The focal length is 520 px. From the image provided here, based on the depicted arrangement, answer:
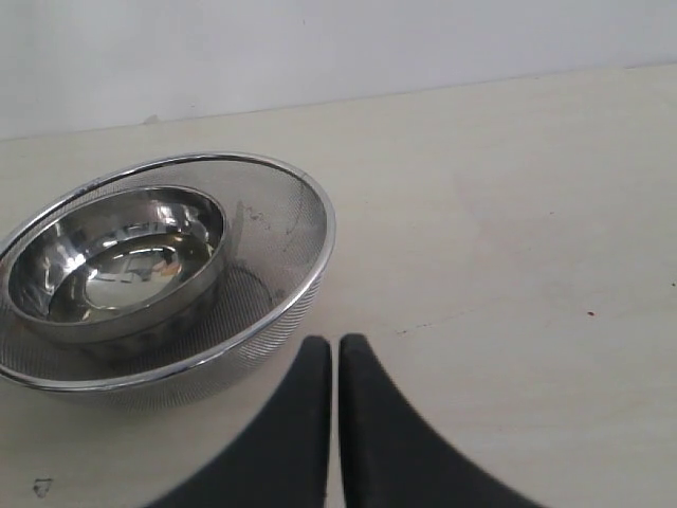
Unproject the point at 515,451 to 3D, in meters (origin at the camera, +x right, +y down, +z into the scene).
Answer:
(0.093, 0.115, 0.274)

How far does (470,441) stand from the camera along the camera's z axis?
281 millimetres

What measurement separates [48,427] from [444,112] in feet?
1.63

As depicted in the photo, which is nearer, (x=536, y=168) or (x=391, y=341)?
(x=391, y=341)

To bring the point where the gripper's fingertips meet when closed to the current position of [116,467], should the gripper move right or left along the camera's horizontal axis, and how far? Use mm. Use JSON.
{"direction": "left", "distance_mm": 121}

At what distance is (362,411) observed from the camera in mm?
83

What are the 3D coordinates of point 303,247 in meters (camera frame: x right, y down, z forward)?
(-0.025, 0.012, 0.379)

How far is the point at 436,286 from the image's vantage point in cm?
38.0

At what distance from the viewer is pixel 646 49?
66.9 centimetres

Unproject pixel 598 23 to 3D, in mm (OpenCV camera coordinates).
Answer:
(320, -254, 644)

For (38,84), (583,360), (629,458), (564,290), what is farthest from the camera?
(38,84)

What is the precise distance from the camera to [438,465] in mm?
68

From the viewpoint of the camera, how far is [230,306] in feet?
1.20

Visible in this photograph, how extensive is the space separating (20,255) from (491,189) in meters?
0.38

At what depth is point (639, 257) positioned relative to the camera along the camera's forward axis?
1.258 feet

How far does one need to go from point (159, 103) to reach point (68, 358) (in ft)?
1.43

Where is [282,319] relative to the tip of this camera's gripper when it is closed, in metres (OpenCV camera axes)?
(-0.028, 0.014, 0.154)

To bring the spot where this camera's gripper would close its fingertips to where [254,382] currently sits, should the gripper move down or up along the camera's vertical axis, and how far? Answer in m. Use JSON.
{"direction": "down", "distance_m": 0.063}

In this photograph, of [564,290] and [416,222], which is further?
[416,222]

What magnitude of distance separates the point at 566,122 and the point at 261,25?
1.186ft

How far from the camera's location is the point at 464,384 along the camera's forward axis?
31.0 cm

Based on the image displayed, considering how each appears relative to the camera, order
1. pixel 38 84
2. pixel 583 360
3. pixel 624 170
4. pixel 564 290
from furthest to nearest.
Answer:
pixel 38 84
pixel 624 170
pixel 564 290
pixel 583 360

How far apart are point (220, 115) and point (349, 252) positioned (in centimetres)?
34.2

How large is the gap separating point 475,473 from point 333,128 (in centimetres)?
56.7

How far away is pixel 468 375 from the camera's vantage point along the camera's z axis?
31.5 centimetres

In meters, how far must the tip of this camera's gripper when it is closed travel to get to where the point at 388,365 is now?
0.21

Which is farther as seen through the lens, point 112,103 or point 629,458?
point 112,103
